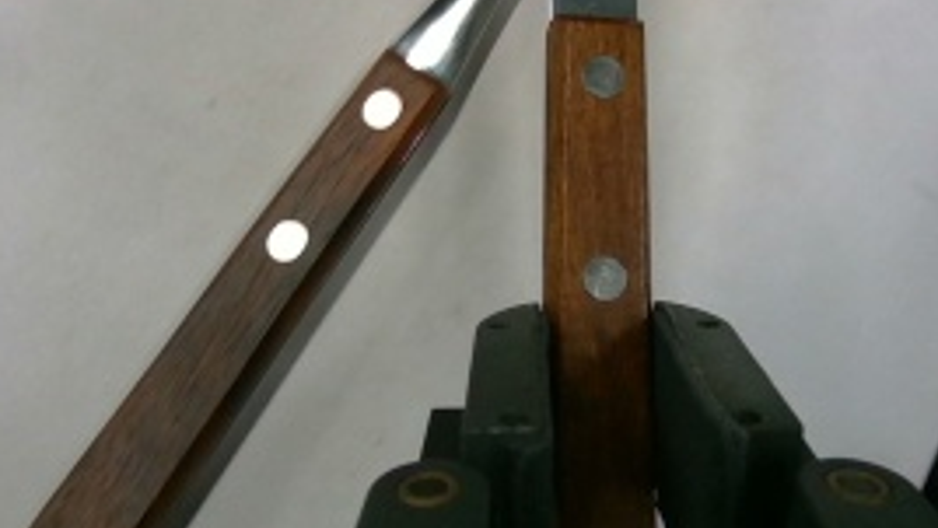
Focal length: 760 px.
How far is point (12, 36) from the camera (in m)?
0.132
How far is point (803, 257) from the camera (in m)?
0.139
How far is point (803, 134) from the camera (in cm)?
14.2
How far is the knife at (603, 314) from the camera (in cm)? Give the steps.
Physical size ≈ 1.2 cm
Opposite edges: (547, 314), (649, 314)
Apparent size = 649 − 547 = 102 px
Depth = focal length × physical size ÷ apparent size = 760 × 1.2 ÷ 102 = 8.9 cm
